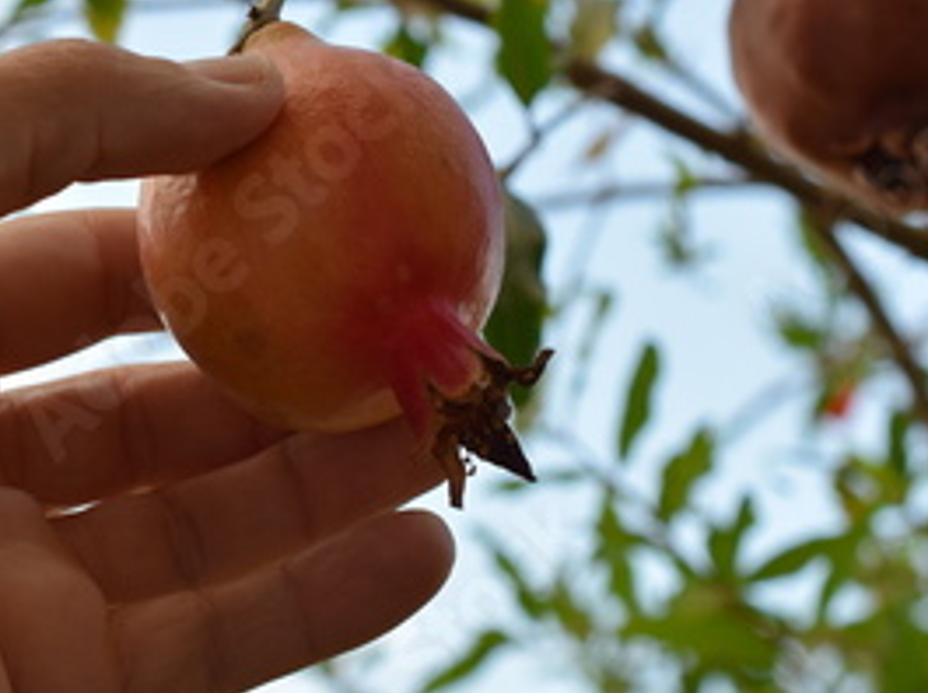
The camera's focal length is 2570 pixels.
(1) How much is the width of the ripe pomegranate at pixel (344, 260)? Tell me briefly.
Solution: The physical width of the ripe pomegranate at pixel (344, 260) comes out to 2.6 inches.
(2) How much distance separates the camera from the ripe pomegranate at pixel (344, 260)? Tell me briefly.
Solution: The range from the camera to the ripe pomegranate at pixel (344, 260) is 18.0 inches.
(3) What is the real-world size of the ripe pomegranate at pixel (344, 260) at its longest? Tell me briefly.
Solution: The longest side of the ripe pomegranate at pixel (344, 260) is approximately 3.6 inches.
